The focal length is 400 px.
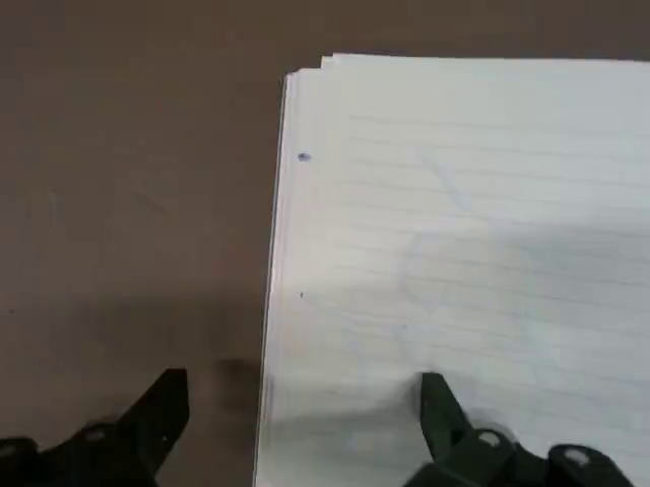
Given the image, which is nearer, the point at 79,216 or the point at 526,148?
the point at 526,148

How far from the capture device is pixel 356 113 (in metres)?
0.15

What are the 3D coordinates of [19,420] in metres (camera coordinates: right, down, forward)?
(-0.135, 0.076, 0.172)

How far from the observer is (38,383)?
0.17 m

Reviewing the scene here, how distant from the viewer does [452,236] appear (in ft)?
0.47

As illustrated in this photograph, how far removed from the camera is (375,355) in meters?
0.15

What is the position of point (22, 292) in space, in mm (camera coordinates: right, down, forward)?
(-134, 19, 172)

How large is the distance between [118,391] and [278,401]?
7.0cm

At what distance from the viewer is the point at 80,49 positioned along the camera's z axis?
0.17 meters

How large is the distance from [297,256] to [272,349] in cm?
3.8

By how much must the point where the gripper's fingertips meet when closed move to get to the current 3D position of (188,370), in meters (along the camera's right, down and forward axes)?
(-0.048, -0.001, 0.004)

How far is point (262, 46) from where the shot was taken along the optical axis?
156mm

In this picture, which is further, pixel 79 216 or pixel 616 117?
pixel 79 216

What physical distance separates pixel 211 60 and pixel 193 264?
8.3 centimetres

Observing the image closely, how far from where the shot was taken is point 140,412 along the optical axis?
0.11 m

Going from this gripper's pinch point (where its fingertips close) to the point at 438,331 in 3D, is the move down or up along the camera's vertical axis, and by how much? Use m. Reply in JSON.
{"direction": "up", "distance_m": 0.021}

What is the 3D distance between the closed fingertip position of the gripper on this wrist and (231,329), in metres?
0.04

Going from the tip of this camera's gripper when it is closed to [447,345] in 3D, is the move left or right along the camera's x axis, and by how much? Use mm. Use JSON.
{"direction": "right", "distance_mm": 52}

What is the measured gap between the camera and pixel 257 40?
0.512ft

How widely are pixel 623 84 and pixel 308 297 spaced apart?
5.24 inches

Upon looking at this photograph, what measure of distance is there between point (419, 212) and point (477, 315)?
0.04 meters

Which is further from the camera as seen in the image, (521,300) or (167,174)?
(167,174)

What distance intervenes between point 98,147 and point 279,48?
88 millimetres

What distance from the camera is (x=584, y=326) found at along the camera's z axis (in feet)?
0.45

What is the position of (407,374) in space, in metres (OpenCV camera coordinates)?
(0.030, 0.046, 0.145)
